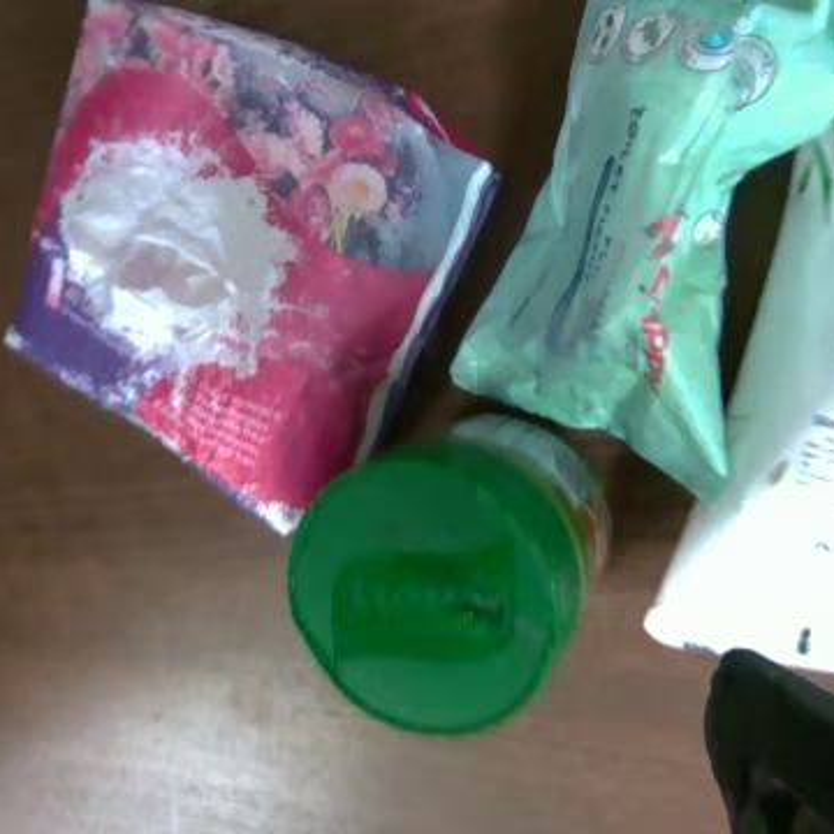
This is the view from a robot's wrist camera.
The depth of the mint-green soft packet is 16.1 centimeters.
To grasp the mint-green soft packet, the jaws have to slide right.
From the wrist cam's viewpoint, getting the tool on the mint-green soft packet means going up.
